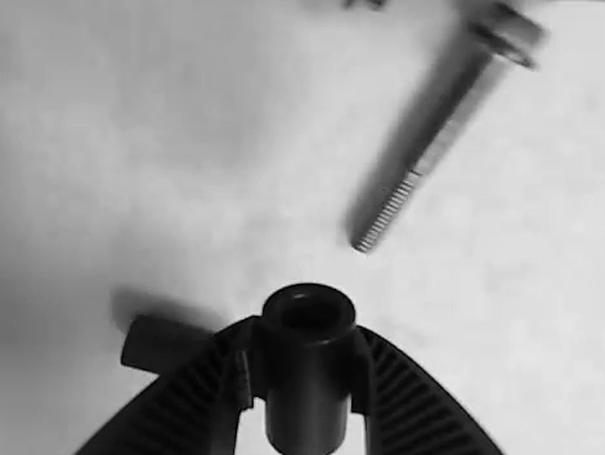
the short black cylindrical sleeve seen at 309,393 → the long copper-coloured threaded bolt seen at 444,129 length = 76 mm
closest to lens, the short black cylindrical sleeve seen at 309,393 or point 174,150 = The short black cylindrical sleeve seen at 309,393
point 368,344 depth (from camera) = 123 mm
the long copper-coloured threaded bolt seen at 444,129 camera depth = 150 mm
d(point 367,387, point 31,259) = 124 mm
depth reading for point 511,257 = 173 mm
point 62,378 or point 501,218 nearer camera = Point 501,218
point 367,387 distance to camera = 112 mm
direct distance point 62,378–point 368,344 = 129 mm
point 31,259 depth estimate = 186 mm
